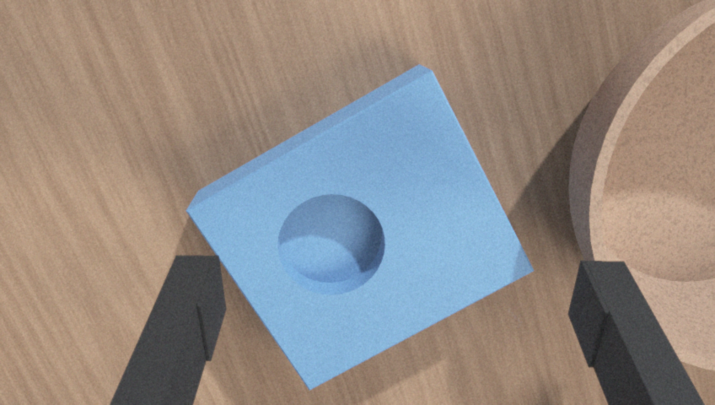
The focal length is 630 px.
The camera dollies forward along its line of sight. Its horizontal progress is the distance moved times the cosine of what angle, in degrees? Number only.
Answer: 73
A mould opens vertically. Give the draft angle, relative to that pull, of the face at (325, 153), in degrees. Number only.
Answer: 90
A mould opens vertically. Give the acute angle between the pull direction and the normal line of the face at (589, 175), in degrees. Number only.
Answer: 89
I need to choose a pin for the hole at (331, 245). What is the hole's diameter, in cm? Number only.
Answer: 2.6
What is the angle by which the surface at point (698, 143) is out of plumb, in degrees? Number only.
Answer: 90
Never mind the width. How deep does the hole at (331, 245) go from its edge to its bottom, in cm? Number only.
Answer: 0.7
